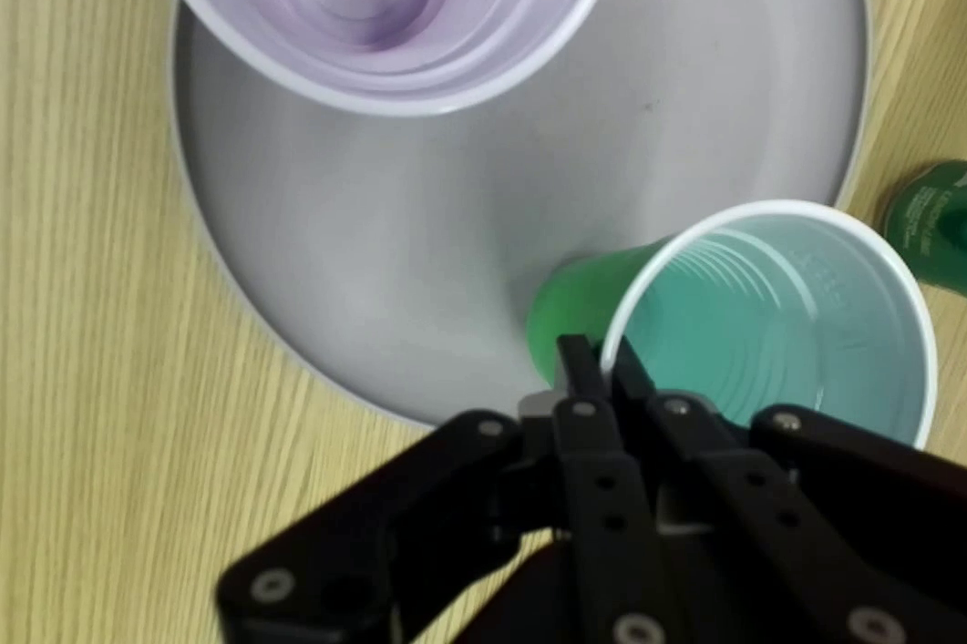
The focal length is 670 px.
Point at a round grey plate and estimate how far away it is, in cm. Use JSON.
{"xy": [396, 226], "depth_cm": 26.0}
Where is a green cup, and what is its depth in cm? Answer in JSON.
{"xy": [768, 312], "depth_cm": 20.7}
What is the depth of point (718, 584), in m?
0.088
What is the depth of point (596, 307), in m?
0.177
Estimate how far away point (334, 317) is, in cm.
26.6
